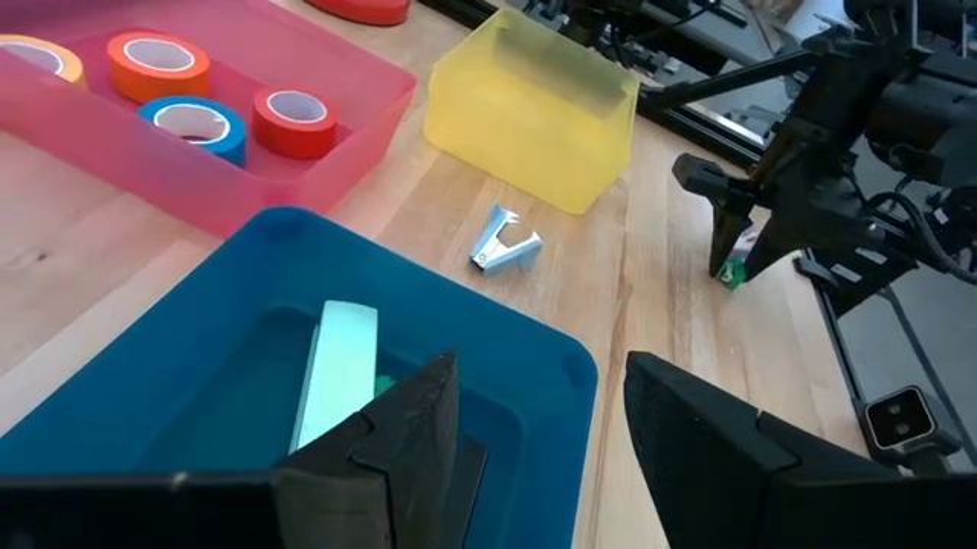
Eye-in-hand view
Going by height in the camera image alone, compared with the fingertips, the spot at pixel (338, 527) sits lower.
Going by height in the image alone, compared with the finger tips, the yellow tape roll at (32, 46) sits higher.
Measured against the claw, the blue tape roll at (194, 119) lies left.
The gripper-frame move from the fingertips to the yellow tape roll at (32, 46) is 30.6 cm to the left, 8.9 cm up and 25.0 cm forward.
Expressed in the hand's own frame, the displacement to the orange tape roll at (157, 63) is 26.3 cm to the left, 8.3 cm up and 30.3 cm forward.
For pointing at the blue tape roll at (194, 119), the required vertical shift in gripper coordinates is up.
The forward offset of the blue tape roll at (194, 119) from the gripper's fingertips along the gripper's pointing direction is 25.4 cm.
